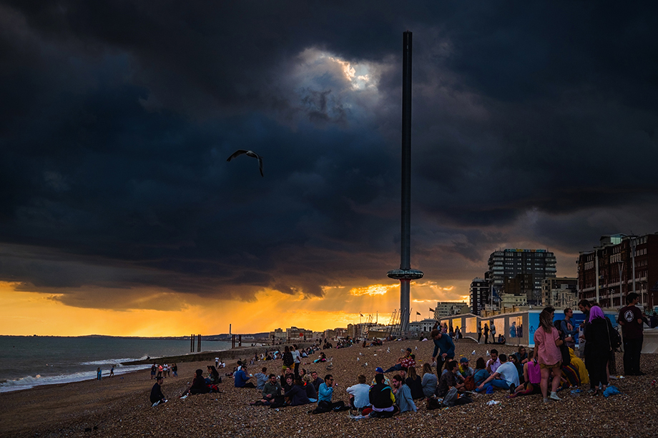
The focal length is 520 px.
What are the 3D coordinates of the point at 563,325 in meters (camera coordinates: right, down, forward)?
(6.35, 2.88, 14.16)

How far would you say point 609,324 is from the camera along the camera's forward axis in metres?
11.4

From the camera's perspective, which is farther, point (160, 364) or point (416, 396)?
point (160, 364)

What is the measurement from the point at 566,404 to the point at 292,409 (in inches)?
326

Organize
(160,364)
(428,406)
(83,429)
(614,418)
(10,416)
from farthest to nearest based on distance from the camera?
(160,364)
(10,416)
(83,429)
(428,406)
(614,418)

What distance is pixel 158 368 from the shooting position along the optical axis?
5841 centimetres

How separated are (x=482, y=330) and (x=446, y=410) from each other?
33542 mm

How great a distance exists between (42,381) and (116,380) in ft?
28.2

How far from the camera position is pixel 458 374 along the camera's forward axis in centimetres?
1448

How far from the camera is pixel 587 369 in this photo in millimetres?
11617

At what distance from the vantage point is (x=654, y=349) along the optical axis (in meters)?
20.3

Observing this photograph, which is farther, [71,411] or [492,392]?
[71,411]

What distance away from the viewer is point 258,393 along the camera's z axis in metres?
20.8

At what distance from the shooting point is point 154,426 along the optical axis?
1578 cm

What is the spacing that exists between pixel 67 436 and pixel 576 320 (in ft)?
86.1

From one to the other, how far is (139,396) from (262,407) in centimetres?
1455

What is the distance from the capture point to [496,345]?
118 ft

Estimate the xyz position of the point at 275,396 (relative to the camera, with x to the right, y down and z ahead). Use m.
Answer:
(-1.74, 5.75, 16.92)

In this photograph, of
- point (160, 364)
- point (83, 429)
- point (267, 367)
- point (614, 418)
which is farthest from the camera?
point (160, 364)

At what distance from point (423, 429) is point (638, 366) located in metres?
6.12

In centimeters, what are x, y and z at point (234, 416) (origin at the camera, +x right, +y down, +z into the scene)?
(-288, 603, 1595)

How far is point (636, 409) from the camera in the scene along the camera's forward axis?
31.7ft

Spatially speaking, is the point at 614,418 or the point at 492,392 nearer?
the point at 614,418
